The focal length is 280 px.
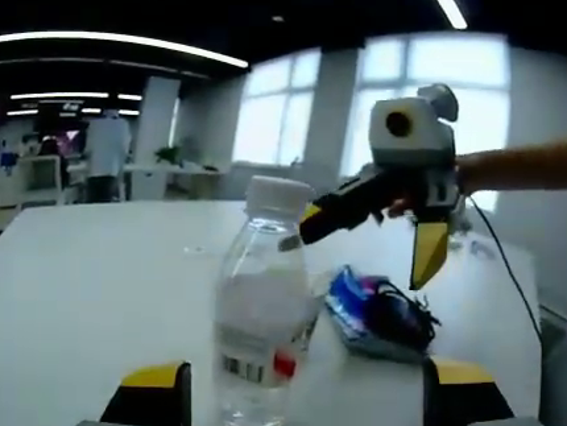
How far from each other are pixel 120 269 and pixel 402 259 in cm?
65.3

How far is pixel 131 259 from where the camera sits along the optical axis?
17.47 inches

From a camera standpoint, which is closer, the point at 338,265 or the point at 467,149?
the point at 338,265

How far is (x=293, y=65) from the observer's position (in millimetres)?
3737

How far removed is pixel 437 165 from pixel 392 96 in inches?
113.72

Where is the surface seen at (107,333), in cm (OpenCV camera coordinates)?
(-19.3, 12.2, 23.8)

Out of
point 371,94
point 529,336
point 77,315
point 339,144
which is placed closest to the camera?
point 77,315

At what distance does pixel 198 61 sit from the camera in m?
4.707

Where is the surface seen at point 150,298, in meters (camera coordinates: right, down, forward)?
(-0.178, 0.109, 0.330)

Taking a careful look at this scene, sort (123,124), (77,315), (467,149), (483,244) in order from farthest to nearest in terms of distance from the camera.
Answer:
(123,124) → (467,149) → (483,244) → (77,315)

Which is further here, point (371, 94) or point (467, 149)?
point (371, 94)

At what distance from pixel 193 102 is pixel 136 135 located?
4.903 feet

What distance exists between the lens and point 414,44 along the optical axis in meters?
2.391

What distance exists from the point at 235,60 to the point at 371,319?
15.394 ft

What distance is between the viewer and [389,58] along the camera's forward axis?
2634 millimetres

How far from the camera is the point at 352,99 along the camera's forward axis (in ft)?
9.889

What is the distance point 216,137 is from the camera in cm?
515.4

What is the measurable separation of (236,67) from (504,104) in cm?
442.6

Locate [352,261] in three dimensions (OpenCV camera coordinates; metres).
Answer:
(0.155, 0.108, 0.607)

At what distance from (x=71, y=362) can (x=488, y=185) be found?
1.544ft

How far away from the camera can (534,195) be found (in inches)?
63.70

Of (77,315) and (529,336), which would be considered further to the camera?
(529,336)

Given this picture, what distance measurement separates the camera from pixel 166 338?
0.842 ft
